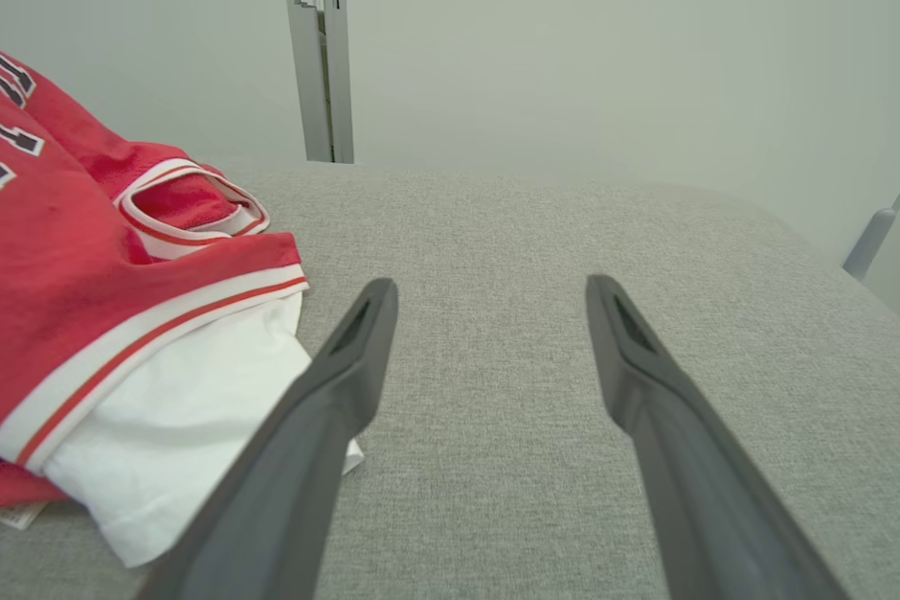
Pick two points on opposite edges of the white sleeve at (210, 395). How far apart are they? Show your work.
Physical span ≈ 12.9 cm
Opposite edges: (92, 519), (301, 301)
Span in the image = √((301 − 92)² + (519 − 301)²) = 302 px
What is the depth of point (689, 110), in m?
0.735
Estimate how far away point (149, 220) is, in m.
0.220
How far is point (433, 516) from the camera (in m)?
0.184
